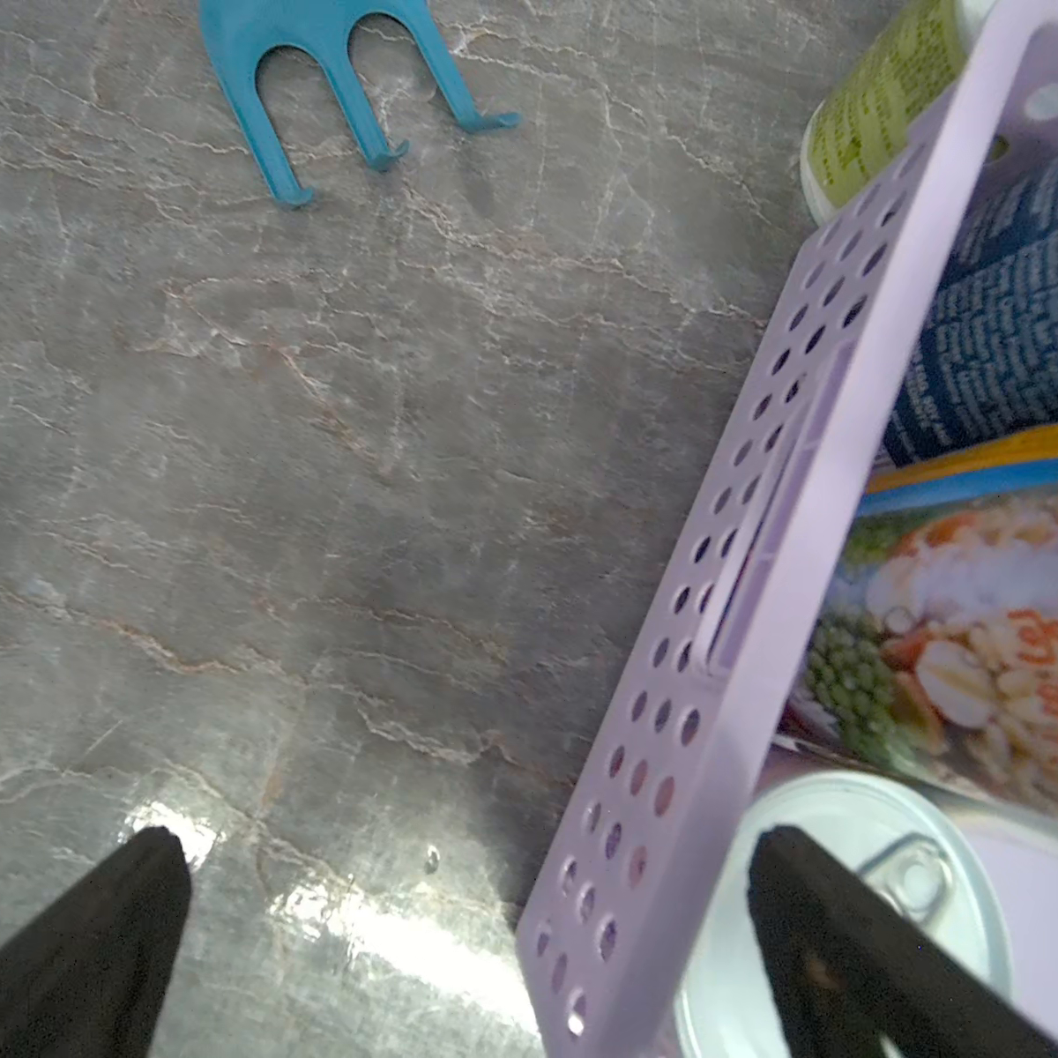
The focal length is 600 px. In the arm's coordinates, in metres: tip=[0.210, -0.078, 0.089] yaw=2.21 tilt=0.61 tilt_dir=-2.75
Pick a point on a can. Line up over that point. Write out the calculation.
Can: pixel (912, 63)
Where the gripper would land: (412, 739)
Gap right in the picture ≈ 0.141 m
Gap up in the picture ≈ 0.183 m
Picture right, in the arm's axes = (cos(yaw), sin(yaw)) = (cos(2.21), sin(2.21)) = (-0.597, 0.803)
Picture up, in the arm's axes = (-sin(yaw), cos(yaw)) = (-0.803, -0.597)
Move = gap right × picture right + gap up × picture up = 0.141 × (-0.597, 0.803) + 0.183 × (-0.803, -0.597) = (-0.231, 0.004) m
Target = tip + move = (0.210, -0.078) + (-0.231, 0.004) = (-0.021, -0.074) m
Length of the move = √((-0.231)² + 0.004²) = 0.231 m
Lined up before the move (within 0.02 m)? 0.231 ≥ 0.02, so no
